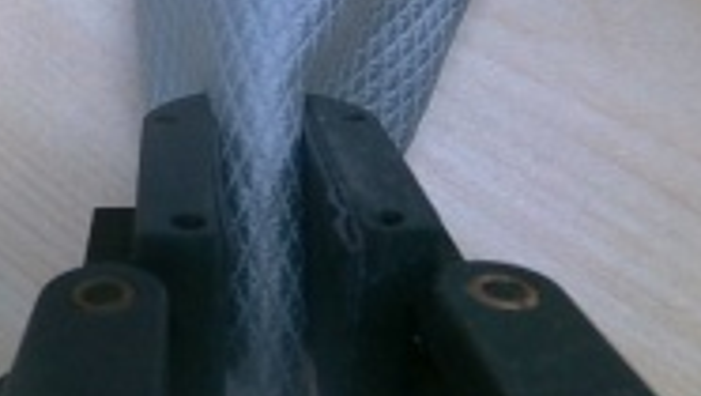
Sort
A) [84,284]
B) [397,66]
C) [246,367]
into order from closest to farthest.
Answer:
[84,284]
[246,367]
[397,66]

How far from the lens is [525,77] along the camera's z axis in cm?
14.2

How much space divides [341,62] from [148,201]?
0.04m

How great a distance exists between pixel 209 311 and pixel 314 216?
1.8cm

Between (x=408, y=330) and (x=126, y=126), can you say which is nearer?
(x=408, y=330)

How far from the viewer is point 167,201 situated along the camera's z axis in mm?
77

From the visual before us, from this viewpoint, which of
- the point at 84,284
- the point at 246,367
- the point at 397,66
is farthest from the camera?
the point at 397,66

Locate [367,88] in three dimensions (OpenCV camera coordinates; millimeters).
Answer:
(2, -15, 115)

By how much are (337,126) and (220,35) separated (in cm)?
1.8

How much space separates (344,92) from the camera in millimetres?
111

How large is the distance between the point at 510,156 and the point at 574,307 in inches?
2.79

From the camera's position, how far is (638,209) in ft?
0.48

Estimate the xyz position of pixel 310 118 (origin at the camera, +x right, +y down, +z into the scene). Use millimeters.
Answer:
(-5, -9, 94)

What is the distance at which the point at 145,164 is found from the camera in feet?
0.27

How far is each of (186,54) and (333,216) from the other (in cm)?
3.3

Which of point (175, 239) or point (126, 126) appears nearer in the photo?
point (175, 239)

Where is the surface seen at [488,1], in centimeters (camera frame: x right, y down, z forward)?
(2.2, -3.3, 14.1)

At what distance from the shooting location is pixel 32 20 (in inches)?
4.95

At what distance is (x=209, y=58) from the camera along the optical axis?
96 mm

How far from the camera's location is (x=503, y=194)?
14.1 centimetres

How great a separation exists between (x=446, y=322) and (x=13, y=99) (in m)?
0.09

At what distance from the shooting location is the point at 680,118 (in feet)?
0.48
